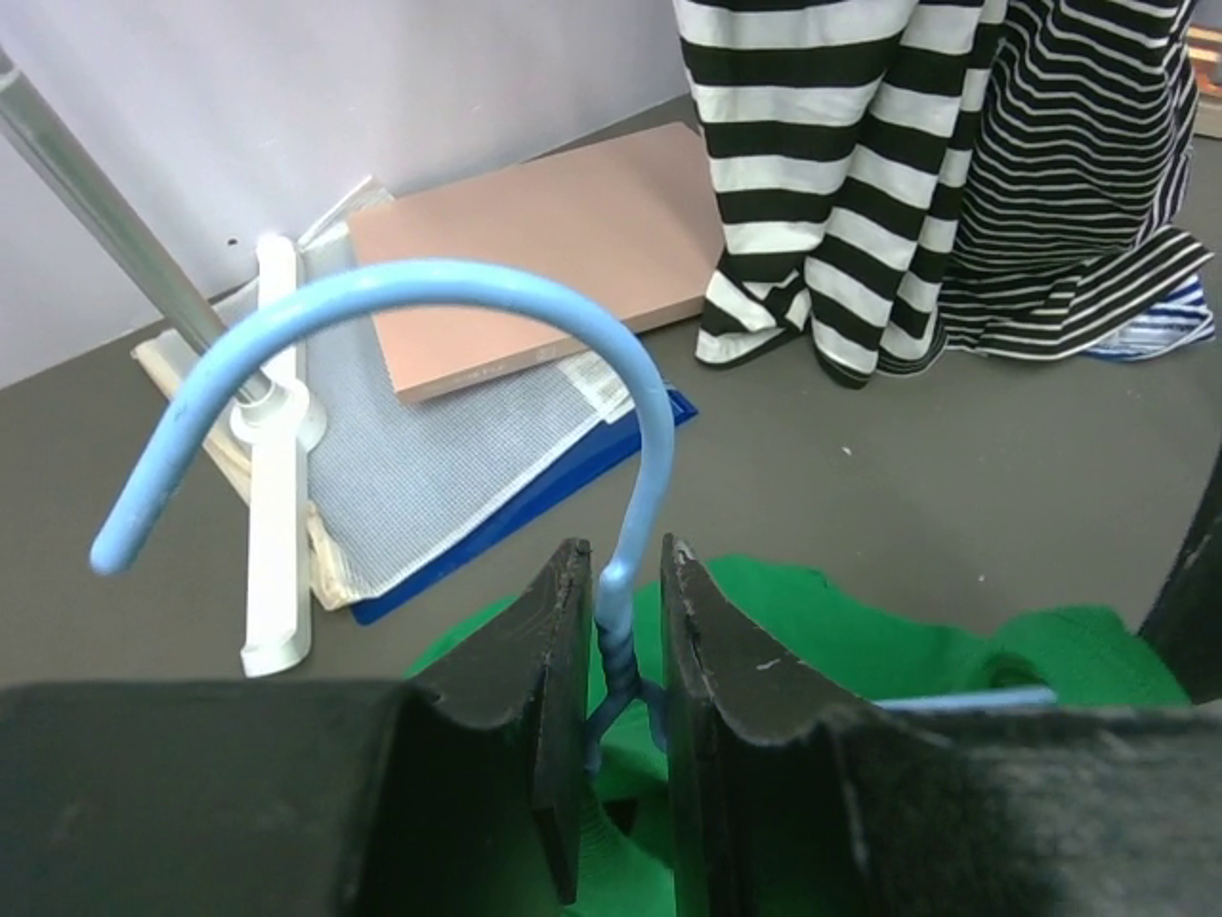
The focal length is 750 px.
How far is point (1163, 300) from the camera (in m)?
0.459
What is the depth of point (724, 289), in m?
0.494
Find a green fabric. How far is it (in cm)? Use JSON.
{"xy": [923, 660], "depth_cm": 36.0}
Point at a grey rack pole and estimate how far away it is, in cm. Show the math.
Location: (31, 125)
Edge pixels: (79, 217), (116, 187)
Apparent size = √((116 − 79)² + (217 − 187)²) = 48 px
Physical size ≈ 2.2 cm
Distance = focal length × physical size / apparent size = 750 × 2.2 / 48 = 34.4 cm
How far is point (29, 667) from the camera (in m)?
0.448
